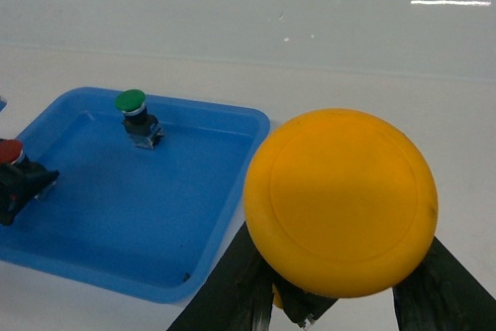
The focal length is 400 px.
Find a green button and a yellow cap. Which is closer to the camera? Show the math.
Green button: pixel (130, 101), depth ≈ 47.6 cm
Yellow cap: pixel (341, 191), depth ≈ 7.2 cm
Compare the depths: 7.2 < 47.6
Closer: yellow cap
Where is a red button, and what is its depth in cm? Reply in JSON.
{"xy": [6, 151], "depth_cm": 42.9}
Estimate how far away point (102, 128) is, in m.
0.557
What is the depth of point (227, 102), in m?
0.579
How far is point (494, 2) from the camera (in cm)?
55.5
